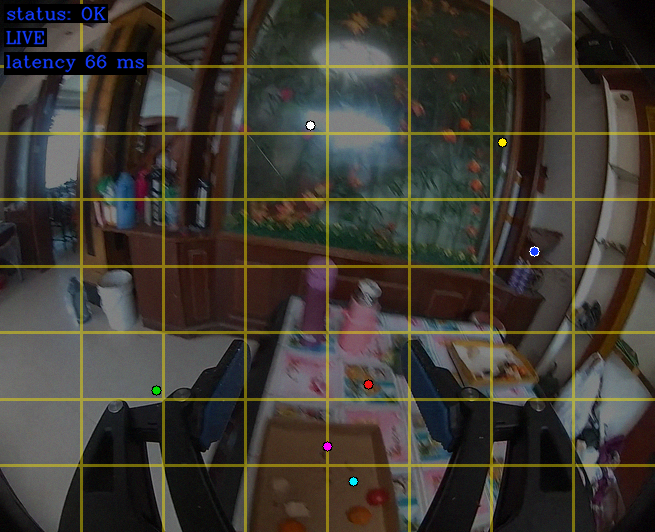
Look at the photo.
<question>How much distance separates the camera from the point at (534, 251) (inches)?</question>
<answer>Close to 56.2 inches.</answer>
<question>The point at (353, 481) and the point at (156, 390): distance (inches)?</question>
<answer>51.7 inches</answer>
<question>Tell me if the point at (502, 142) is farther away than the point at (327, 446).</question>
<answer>Yes.</answer>
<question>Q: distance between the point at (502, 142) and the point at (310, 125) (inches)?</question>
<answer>They're about 50.4 inches apart.</answer>
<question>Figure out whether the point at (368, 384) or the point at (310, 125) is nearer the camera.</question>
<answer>The point at (368, 384), it seems.</answer>
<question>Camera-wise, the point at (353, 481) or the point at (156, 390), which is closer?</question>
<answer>Closer: the point at (353, 481)</answer>
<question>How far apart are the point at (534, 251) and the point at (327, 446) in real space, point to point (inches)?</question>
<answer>About 77.4 inches apart.</answer>
